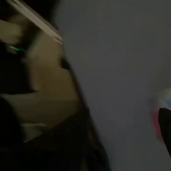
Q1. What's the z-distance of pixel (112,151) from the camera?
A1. 30.5 centimetres.

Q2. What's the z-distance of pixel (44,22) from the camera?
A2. 41.7 centimetres.

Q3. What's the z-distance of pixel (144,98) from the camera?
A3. 25.5 centimetres.

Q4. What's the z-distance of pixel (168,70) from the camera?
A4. 22.4 centimetres.

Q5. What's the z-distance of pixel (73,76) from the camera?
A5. 40.9 centimetres.

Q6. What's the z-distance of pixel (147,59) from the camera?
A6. 25.1 centimetres.

